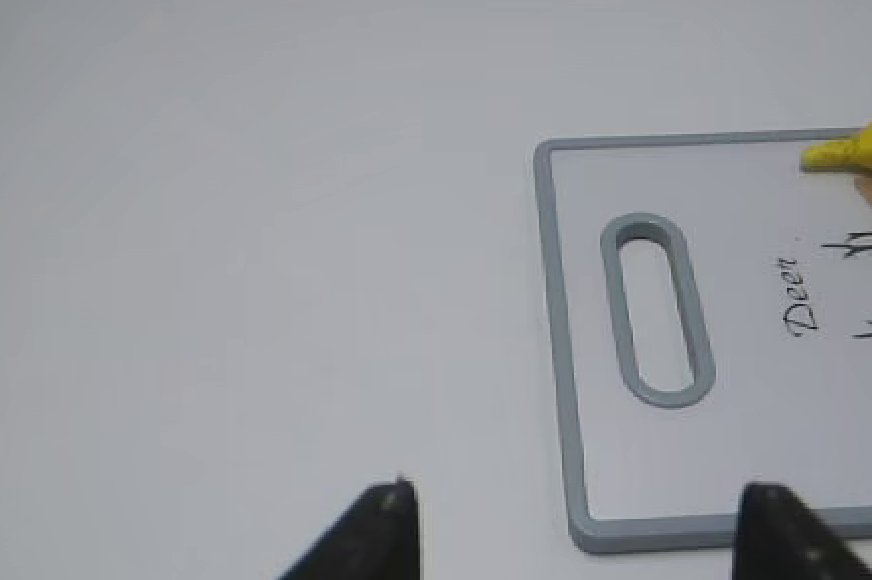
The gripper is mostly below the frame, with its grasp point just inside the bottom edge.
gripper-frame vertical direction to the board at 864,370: down
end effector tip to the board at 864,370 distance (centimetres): 33.1
